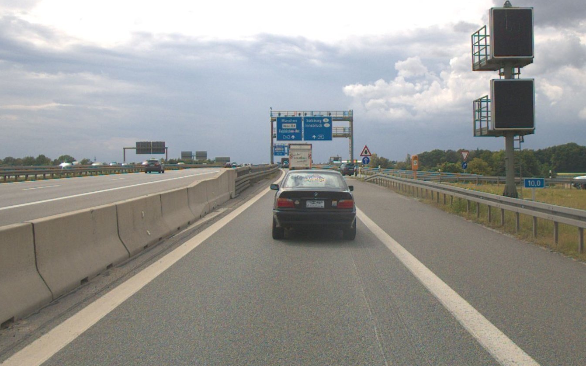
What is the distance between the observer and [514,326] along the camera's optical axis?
658 centimetres

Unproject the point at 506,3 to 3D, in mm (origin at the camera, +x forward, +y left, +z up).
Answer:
(23363, -7204, 5782)

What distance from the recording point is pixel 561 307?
25.0 feet

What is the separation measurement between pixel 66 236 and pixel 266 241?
5.55 meters

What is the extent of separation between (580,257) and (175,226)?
8.17 m

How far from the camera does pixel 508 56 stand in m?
23.0

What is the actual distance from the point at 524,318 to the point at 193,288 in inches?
152

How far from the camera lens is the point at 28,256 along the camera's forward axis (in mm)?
7420

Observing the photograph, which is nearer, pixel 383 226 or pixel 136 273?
pixel 136 273

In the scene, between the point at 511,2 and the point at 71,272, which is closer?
the point at 71,272

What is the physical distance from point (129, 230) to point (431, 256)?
5.01 m

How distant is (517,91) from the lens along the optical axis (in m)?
23.0

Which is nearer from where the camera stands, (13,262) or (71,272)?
(13,262)

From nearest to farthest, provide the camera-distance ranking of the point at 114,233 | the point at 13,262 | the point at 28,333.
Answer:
the point at 28,333 → the point at 13,262 → the point at 114,233

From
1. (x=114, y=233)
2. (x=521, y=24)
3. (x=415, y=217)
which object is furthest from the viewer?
(x=521, y=24)

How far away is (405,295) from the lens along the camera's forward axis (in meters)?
8.10

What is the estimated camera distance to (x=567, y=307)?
7.57m

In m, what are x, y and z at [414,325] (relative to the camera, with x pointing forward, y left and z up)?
(6.75, -1.16, -1.29)

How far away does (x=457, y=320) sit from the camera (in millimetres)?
6889

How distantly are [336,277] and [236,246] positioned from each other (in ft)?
12.9

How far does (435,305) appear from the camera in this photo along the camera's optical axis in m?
7.66

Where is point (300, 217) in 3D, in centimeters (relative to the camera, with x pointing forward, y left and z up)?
(1267, -13, -59)

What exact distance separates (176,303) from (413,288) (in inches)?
115
